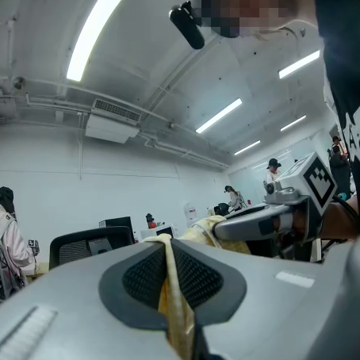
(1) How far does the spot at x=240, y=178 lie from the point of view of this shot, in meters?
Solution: 5.96 m
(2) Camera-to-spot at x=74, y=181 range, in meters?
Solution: 1.64 m
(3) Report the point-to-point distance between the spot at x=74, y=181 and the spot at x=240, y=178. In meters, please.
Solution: 6.59 m
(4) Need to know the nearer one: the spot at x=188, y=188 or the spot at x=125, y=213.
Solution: the spot at x=125, y=213
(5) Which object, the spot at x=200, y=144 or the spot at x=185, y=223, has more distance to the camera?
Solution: the spot at x=200, y=144
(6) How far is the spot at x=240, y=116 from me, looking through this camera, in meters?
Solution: 3.83 m
